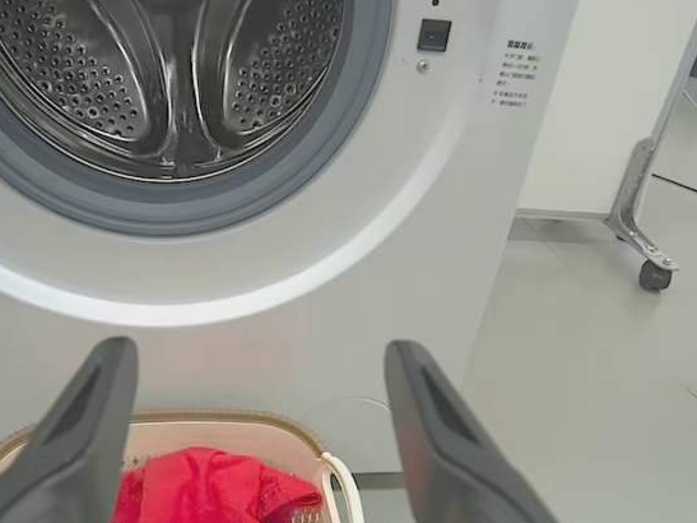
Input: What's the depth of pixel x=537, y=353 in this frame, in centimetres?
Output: 95.8 centimetres, roughly.
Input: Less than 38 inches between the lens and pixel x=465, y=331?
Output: yes
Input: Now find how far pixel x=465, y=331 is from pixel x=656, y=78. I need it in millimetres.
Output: approx 783 millimetres
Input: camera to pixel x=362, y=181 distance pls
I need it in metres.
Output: It's 0.510 metres away.
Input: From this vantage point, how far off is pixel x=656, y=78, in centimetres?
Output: Its depth is about 113.0 centimetres.
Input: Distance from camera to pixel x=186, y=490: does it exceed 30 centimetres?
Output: yes
